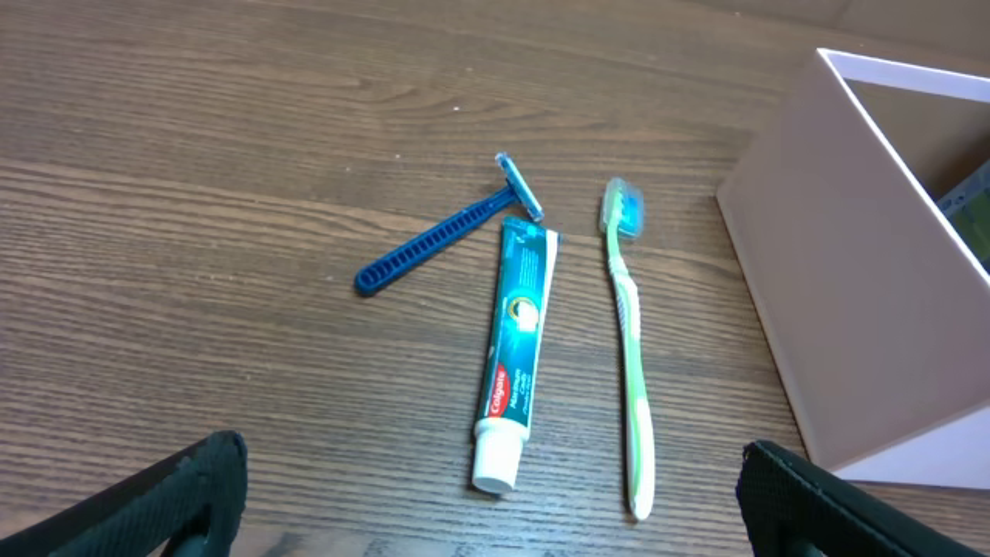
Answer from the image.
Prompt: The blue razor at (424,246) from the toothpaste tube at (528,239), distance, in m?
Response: Close to 0.054 meters.

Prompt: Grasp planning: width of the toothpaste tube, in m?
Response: I'd put it at 0.021 meters.

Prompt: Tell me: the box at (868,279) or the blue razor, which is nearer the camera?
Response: The box is nearer the lens.

